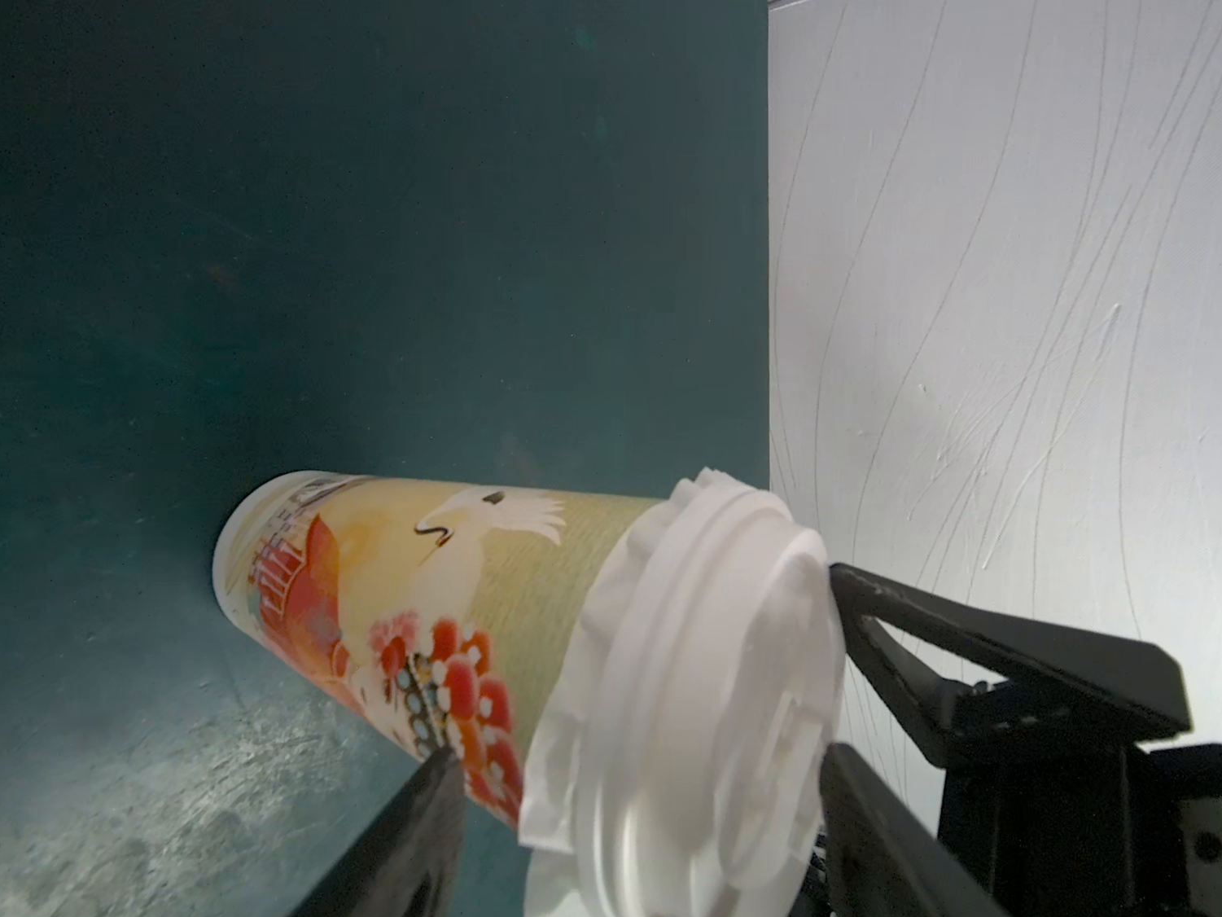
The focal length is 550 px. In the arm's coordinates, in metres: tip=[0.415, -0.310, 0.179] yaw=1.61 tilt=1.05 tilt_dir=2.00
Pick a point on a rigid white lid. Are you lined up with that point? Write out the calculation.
Rigid white lid: at (685, 727)
Where the gripper would land if it went straight down: (286, 632)
Error right in the picture ≈ -0.002 m
Error up in the picture ≈ 0.014 m, after correcting for the viewing angle (in raw pixels, the point is below the landing spot)
Picture right, in the arm's axes = (cos(yaw), sin(yaw)) = (cos(1.61), sin(1.61)) = (-0.039, 0.999)
Picture up, in the arm's axes = (-sin(yaw), cos(yaw)) = (-0.999, -0.039)
Move = error right · picture right + error up · picture up = -0.002 · (-0.039, 0.999) + 0.014 · (-0.999, -0.039) = (-0.014, -0.003) m
New position = tip + move = (0.415, -0.310) + (-0.014, -0.003) = (0.401, -0.313) m
Distance to move = √((-0.014)² + (-0.003)²) = 0.014 m
Lined up (within 0.02 m)? 0.014 < 0.02, so yes
